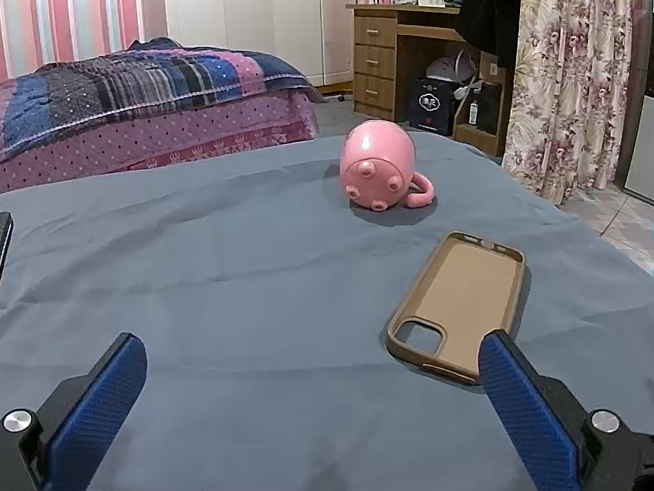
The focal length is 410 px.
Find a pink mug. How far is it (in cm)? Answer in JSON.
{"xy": [379, 169], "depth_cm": 37.8}
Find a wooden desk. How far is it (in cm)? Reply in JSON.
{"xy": [395, 46], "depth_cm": 224.4}
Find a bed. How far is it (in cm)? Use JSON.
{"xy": [45, 119], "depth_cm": 95.8}
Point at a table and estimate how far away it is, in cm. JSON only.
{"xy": [243, 462], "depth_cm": 18.0}
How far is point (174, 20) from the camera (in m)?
2.264
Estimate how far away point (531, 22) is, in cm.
97.8
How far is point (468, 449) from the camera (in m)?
0.179
